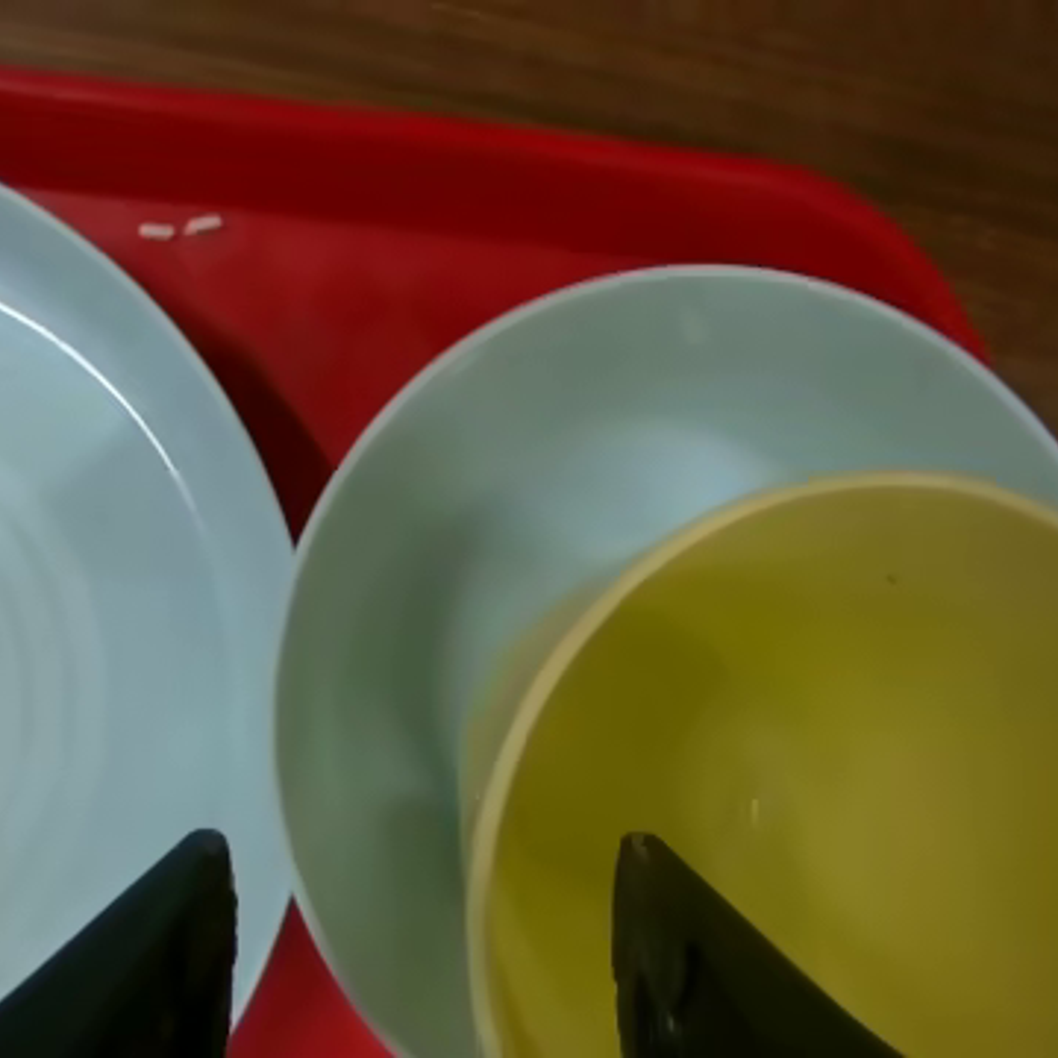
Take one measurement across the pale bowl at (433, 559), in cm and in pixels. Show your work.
Real span ≈ 11.2 cm
Edge pixels: (291, 844), (917, 323)
Span in the image = √((917 − 291)² + (844 − 323)²) = 814 px
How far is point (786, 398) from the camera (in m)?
0.15
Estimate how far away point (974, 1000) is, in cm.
11.5
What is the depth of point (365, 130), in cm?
16.7
